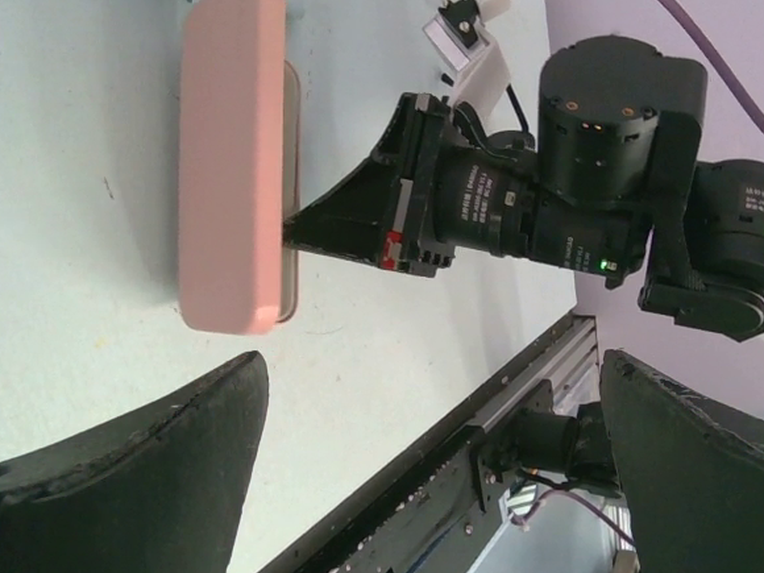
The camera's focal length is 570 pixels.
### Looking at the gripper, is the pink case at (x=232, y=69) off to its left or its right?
left

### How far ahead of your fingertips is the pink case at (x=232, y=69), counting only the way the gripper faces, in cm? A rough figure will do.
15

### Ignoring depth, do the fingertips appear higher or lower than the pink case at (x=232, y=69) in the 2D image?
lower

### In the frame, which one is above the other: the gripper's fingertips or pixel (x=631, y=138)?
pixel (x=631, y=138)

